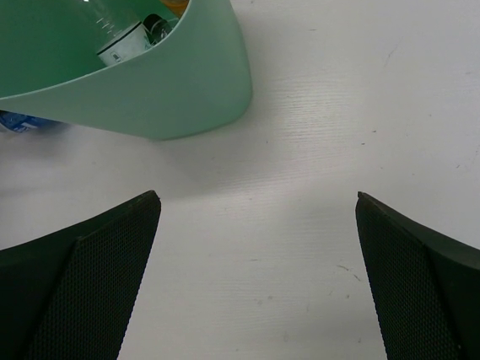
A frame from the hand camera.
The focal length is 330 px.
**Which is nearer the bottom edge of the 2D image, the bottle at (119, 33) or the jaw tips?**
The jaw tips are nearer the bottom of the 2D image than the bottle at (119, 33).

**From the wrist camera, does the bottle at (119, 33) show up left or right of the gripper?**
For the bottle at (119, 33), it's left.

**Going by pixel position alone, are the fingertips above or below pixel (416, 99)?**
The fingertips appear below pixel (416, 99) in the camera image.

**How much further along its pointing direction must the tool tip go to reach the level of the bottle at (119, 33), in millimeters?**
Something like 243 mm.

